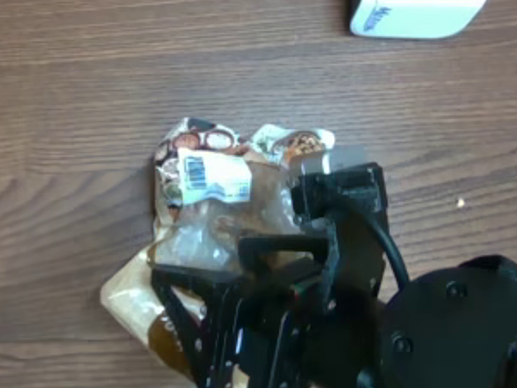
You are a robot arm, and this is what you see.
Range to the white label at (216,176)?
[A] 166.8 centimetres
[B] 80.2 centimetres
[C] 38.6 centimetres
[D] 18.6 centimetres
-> [C] 38.6 centimetres
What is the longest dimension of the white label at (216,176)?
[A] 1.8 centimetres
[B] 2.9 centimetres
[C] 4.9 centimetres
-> [C] 4.9 centimetres
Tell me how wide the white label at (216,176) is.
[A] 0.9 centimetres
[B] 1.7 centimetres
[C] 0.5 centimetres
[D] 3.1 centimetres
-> [D] 3.1 centimetres
